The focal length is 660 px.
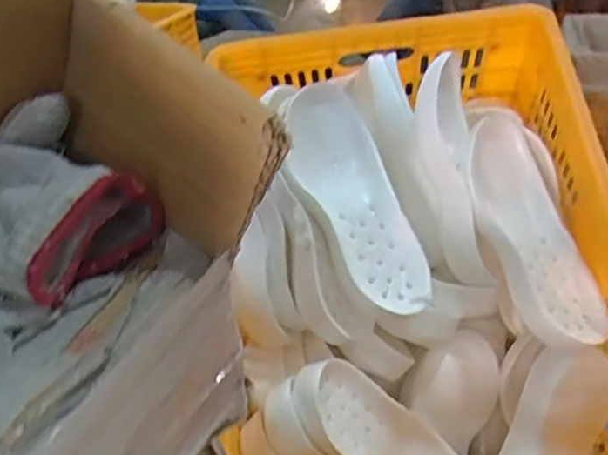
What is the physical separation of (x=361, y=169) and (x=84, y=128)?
16.41 inches

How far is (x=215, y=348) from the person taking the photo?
1.254 ft

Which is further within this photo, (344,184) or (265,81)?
(265,81)

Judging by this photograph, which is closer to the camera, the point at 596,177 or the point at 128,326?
the point at 128,326

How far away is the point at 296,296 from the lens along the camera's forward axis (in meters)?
0.74

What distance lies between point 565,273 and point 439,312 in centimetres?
16.0

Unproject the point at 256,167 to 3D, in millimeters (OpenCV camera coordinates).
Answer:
(-25, -31, 342)

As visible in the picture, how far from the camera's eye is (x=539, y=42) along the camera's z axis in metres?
0.91

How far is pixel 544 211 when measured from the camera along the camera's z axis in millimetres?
824

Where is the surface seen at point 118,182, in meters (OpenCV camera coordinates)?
(-0.100, -0.024, 0.354)

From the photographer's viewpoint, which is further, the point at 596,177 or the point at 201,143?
the point at 596,177

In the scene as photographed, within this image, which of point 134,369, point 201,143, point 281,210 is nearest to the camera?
point 134,369

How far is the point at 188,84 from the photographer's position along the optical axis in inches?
14.02

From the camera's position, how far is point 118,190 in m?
0.36

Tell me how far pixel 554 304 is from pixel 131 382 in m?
0.58

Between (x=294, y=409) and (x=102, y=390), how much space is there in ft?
1.32

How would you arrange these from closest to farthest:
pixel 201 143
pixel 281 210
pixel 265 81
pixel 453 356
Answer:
pixel 201 143
pixel 281 210
pixel 453 356
pixel 265 81

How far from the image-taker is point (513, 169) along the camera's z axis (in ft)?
2.71

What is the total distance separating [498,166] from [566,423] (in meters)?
0.32

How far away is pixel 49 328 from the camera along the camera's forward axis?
1.109ft

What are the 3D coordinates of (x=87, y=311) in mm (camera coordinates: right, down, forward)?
(-115, 44, 348)

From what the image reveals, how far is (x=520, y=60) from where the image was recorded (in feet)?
3.18

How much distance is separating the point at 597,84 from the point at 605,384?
7.307ft
